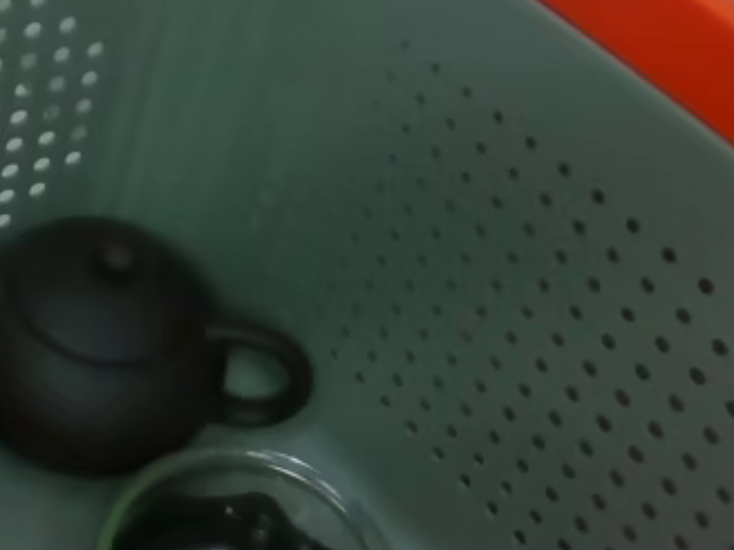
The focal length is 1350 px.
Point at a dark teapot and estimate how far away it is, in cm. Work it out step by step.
Pixel: (88, 338)
Edges: (102, 219), (147, 458)
Span in the image = sqrt((147 - 102)**2 + (458 - 219)**2) = 243 px
Actual span ~ 6.7 cm
Depth = focal length * actual span / span in the image = 1350 * 6.7 / 243 = 37.2 cm
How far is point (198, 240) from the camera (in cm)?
41.5
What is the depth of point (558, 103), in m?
0.309
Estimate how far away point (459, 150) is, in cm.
33.5
